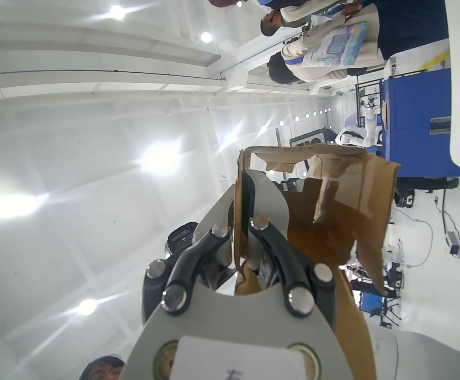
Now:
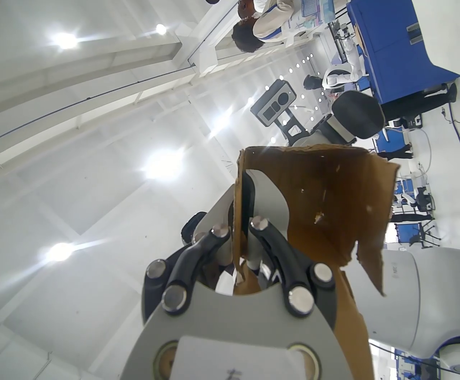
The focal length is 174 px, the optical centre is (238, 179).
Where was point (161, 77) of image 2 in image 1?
[190, 78]
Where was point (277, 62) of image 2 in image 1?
[298, 104]
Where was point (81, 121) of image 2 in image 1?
[99, 88]
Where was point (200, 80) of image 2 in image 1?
[224, 94]
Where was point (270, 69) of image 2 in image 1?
[289, 108]
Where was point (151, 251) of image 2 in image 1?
[116, 239]
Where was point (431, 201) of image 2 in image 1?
[401, 279]
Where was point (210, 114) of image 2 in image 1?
[222, 127]
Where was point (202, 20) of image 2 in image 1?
[246, 44]
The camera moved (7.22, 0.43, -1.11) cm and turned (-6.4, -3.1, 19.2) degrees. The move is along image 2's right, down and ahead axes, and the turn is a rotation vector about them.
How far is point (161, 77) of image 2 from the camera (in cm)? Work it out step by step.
In image 1: (190, 78)
Lens distortion: too large to triangulate
Estimated depth ~ 393.3 cm
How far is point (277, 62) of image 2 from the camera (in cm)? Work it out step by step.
In image 1: (298, 104)
Lens distortion: small
Without the rotation = (298, 104) rotated by (6.4, 3.1, -19.2) degrees = (279, 60)
Shift in x = 279 - 277 = 2 px, too small to triangulate
Estimated depth ~ 665.1 cm
